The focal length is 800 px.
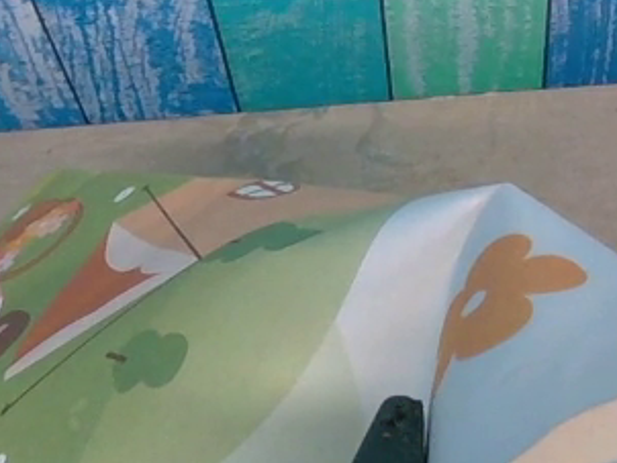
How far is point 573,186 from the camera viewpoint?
404 millimetres

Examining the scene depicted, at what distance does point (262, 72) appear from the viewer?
48.0 cm

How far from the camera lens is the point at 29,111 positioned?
0.512 meters

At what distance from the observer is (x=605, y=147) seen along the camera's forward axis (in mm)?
417

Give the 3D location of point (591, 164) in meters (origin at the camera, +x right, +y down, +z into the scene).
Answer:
(0.152, -0.036, 0.412)

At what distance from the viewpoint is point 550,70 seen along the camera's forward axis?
1.523ft

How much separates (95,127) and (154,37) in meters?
0.067

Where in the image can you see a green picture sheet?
(70, 386)

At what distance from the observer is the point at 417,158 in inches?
17.10

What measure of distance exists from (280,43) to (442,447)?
406 millimetres

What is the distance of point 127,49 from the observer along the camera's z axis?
0.473 meters

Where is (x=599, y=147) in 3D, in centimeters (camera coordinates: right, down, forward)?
(15.9, -4.5, 41.7)

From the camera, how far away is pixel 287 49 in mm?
466

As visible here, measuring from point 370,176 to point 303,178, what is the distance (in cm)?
3.7
